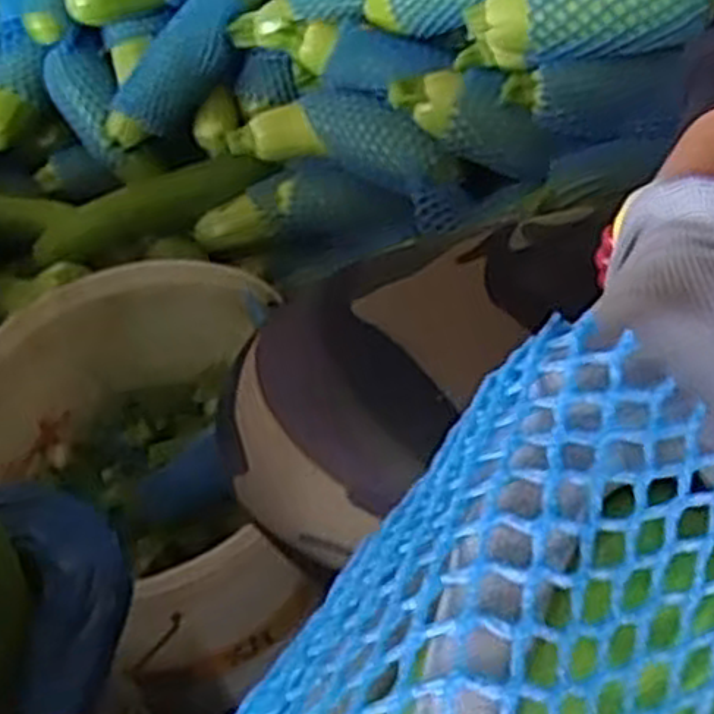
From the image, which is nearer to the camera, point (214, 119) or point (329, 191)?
point (329, 191)

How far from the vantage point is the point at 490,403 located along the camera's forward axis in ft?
0.86

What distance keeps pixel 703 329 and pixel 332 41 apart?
0.73 metres

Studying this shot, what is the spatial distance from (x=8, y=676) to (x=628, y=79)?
57.1 cm

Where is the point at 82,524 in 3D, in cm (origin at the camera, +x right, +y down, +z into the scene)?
(-12.9, 7.7, 54.7)

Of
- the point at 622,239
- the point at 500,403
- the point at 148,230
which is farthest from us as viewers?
the point at 148,230

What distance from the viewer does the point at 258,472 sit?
42.3cm

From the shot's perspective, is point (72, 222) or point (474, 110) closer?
point (474, 110)

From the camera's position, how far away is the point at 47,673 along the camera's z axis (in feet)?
1.67

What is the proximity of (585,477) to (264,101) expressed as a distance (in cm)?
87.5

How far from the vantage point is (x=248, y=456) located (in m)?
0.42

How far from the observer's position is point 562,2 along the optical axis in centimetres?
75.4

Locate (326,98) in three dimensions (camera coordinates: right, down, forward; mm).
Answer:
(-27, -232, 924)

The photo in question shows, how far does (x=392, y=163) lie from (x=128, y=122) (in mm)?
286

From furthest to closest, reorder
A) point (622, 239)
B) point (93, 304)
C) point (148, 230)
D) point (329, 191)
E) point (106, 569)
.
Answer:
point (148, 230), point (329, 191), point (93, 304), point (106, 569), point (622, 239)

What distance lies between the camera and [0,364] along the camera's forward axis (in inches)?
30.64

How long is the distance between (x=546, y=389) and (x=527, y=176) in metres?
0.64

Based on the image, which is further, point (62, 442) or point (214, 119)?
point (214, 119)

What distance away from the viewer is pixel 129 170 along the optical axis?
42.20 inches

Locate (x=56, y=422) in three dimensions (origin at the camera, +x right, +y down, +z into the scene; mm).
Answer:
(-225, 45, 857)

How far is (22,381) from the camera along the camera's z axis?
0.81m

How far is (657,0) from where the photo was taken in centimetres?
74.1

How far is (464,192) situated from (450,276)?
45.8 cm
